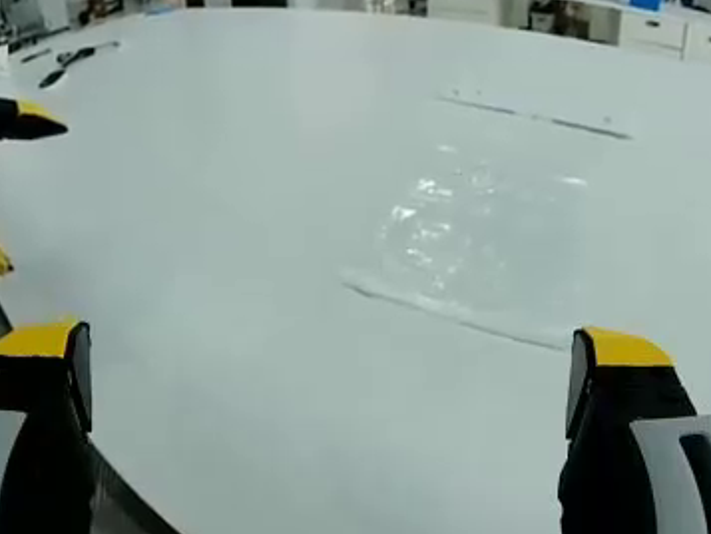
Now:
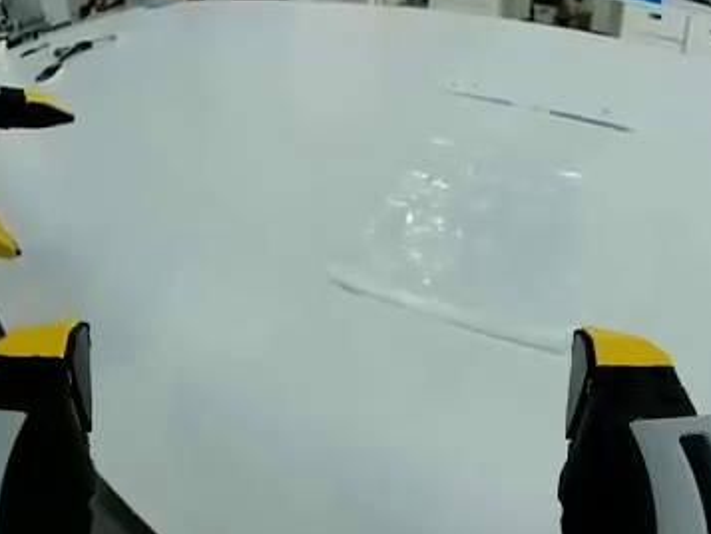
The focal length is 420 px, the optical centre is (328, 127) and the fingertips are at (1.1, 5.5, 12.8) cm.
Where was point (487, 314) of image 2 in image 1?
[503, 316]
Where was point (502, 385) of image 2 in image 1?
[513, 384]
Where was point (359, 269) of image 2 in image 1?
[372, 274]
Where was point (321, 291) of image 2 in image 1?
[324, 295]
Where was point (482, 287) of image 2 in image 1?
[491, 291]
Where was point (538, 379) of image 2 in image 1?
[543, 380]
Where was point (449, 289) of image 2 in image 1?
[463, 292]
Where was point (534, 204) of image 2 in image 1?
[538, 210]
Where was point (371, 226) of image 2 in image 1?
[383, 231]
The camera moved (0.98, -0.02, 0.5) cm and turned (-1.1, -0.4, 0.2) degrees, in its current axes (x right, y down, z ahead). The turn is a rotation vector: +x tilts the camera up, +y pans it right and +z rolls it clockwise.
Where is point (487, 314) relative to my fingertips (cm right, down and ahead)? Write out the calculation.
In image 1: (503, 316)
Lens distortion: too large to triangulate
Estimated depth ≈ 23.7 cm
Right of the camera ≈ 10.2 cm
Down from the camera ≈ 12.0 cm
Offset = (right, down, depth) - fingertips = (10.2, 12.0, 23.7) - (1.1, 5.5, 12.8) = (9.1, 6.5, 10.9) cm
Would closing now pinch that exact spot? no
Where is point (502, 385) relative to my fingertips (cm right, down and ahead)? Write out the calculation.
In image 1: (513, 384)
Lens distortion: too large to triangulate
Estimated depth ≈ 18.7 cm
Right of the camera ≈ 9.7 cm
Down from the camera ≈ 14.4 cm
Offset = (right, down, depth) - fingertips = (9.7, 14.4, 18.7) - (1.1, 5.5, 12.8) = (8.6, 8.9, 5.9) cm
Would closing now pinch that exact spot? no
